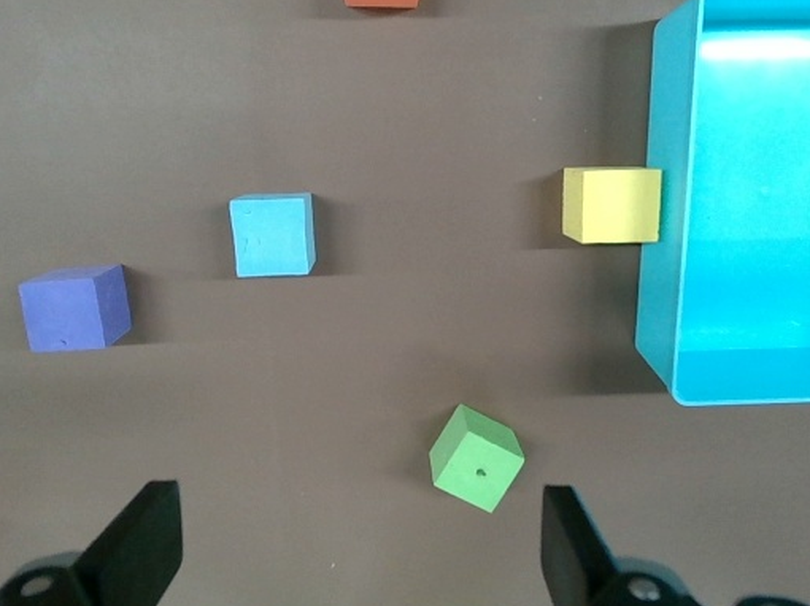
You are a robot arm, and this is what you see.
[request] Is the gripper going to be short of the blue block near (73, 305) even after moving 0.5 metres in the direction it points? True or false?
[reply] False
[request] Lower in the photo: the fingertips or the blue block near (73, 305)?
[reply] The fingertips are lower in the photo.
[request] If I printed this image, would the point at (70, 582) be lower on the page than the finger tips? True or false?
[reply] True.
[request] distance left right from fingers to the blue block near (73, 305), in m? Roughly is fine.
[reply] That's 0.26 metres to the left.
